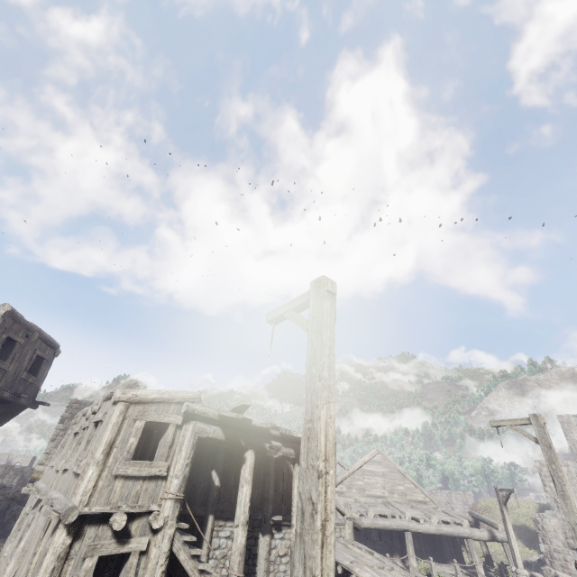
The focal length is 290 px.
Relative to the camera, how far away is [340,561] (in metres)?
10.4

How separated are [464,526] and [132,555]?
20.0 meters

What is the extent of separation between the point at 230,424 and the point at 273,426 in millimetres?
1655

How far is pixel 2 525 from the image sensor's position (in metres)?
15.7

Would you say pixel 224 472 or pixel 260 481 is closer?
pixel 224 472

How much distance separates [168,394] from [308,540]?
23.7ft

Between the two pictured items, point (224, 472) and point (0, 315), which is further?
point (0, 315)

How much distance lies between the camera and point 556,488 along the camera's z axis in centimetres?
839

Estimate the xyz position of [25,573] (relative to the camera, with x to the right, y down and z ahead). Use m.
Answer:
(-6.12, 6.64, 6.71)

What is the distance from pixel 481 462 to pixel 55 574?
284ft

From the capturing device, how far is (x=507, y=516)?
16.3 metres

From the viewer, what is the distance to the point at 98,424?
815 cm

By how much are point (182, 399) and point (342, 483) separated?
16265mm

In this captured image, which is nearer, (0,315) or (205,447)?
(205,447)

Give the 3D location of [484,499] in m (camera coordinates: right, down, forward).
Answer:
(19.99, 21.55, 29.41)

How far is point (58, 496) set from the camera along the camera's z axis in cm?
779

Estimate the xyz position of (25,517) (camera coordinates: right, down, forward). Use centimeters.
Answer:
(-994, 868, 1091)

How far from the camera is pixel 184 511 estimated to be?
9570 millimetres

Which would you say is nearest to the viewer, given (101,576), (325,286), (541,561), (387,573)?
(325,286)

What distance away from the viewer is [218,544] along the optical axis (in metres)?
9.85

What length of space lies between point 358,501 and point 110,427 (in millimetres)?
17421

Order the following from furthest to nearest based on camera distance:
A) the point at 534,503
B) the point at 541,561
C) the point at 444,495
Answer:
1. the point at 444,495
2. the point at 534,503
3. the point at 541,561

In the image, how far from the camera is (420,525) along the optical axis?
17234mm
